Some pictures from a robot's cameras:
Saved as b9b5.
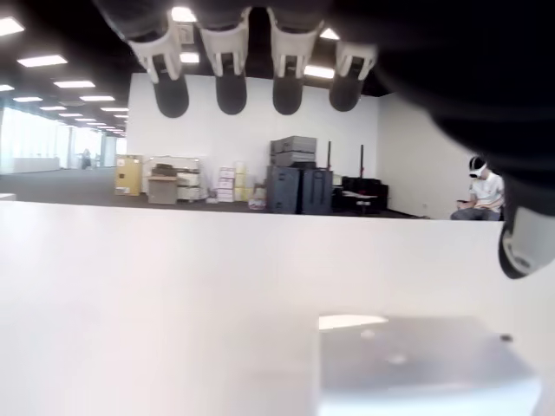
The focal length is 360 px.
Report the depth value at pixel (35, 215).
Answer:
16.3 inches
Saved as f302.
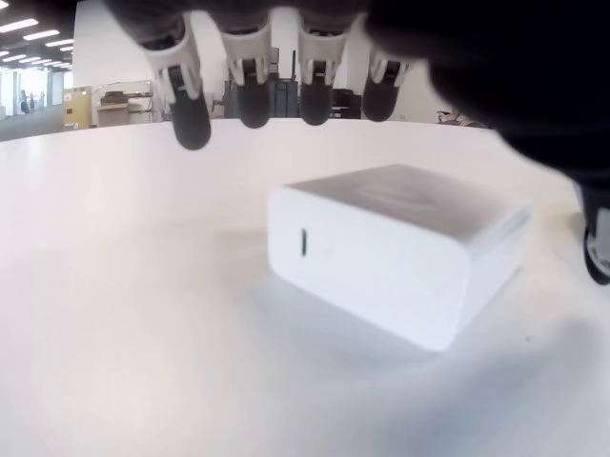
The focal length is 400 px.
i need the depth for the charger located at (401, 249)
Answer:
3.2 inches
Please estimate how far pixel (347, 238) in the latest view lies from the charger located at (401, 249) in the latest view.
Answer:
0.6 inches
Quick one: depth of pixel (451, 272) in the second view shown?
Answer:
2.9 inches
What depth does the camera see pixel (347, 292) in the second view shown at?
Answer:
3.8 inches
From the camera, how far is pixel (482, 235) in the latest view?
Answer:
3.1 inches
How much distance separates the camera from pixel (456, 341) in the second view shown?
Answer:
3.5 inches
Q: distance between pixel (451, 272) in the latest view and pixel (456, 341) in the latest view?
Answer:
1.0 inches
